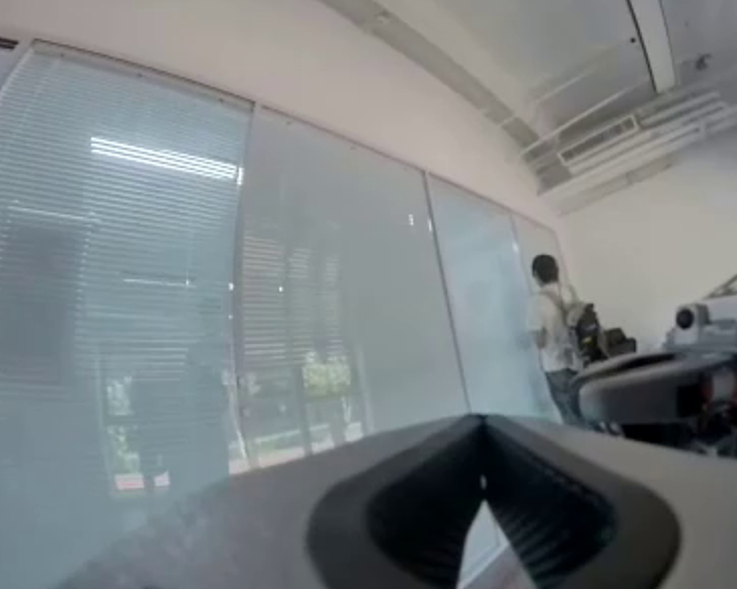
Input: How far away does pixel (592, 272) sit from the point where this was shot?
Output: Close to 2.53 metres.
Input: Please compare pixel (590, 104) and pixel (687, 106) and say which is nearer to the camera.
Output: Should be pixel (687, 106).
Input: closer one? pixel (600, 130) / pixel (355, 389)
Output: Pretty sure it's pixel (355, 389).
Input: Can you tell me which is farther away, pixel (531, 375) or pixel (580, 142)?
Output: I'd go with pixel (580, 142).
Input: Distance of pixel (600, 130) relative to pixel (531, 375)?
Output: About 2.35 metres apart.
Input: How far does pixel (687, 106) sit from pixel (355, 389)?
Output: Best guess: 3.27 metres.
